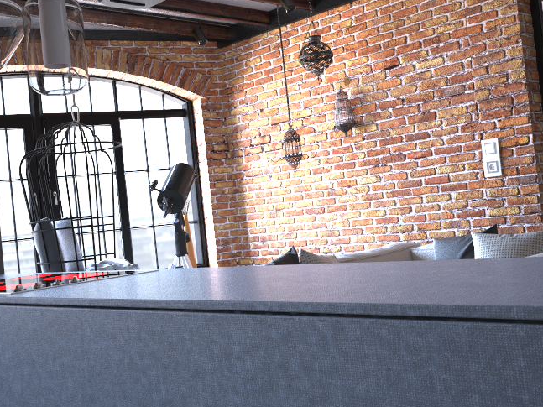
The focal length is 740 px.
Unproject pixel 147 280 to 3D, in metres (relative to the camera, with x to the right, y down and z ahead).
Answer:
(-0.34, 0.21, 2.02)

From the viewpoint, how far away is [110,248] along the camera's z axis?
142ft

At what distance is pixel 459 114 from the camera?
207 inches

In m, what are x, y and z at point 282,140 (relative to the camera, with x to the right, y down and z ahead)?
(0.09, -0.51, 6.06)

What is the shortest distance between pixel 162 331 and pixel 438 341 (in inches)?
25.1

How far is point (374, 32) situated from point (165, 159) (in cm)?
3912

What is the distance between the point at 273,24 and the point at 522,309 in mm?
5724

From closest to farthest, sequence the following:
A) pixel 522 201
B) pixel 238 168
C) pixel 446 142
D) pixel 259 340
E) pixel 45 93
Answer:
pixel 259 340 < pixel 45 93 < pixel 522 201 < pixel 446 142 < pixel 238 168

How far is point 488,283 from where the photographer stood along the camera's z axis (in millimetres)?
1206

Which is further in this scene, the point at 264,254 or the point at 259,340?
the point at 264,254

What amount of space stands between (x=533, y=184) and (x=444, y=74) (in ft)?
3.33

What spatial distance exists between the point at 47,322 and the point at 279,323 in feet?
2.62

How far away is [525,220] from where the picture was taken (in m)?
4.97

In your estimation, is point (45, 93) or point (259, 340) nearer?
point (259, 340)

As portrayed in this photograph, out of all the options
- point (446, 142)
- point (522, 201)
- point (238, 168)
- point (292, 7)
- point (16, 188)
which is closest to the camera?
point (522, 201)

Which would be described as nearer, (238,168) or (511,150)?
(511,150)

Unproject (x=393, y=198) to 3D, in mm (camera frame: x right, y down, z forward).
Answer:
(930, -39, 5710)

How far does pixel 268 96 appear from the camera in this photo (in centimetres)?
657

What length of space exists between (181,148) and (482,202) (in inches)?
1570

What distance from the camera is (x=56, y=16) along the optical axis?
7.81 feet

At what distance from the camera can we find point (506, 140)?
16.5 ft

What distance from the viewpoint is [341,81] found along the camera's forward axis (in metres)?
5.98

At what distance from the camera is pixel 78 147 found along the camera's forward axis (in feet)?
142
